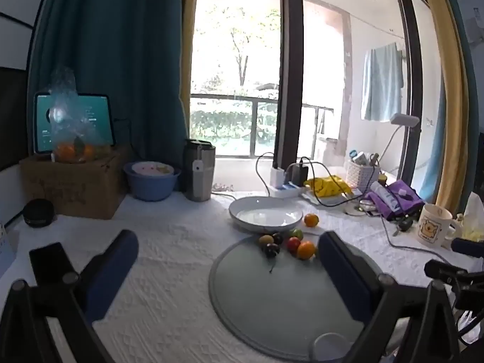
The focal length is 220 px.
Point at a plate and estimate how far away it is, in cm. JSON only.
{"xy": [255, 214], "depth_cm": 53.4}
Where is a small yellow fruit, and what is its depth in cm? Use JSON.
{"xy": [311, 220], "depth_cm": 47.9}
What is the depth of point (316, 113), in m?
2.254
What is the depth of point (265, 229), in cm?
42.3
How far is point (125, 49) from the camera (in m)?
0.524
